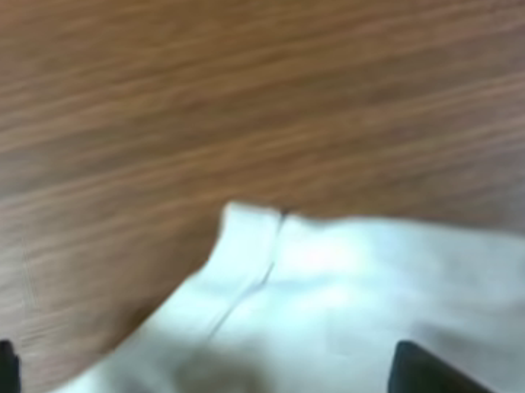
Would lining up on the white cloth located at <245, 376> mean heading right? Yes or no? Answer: yes
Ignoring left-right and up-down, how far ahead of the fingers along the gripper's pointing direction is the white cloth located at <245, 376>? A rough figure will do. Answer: ~2 centimeters
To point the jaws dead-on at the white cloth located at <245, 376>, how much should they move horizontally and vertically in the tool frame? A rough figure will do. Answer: 1 centimeter right, 3 centimeters down
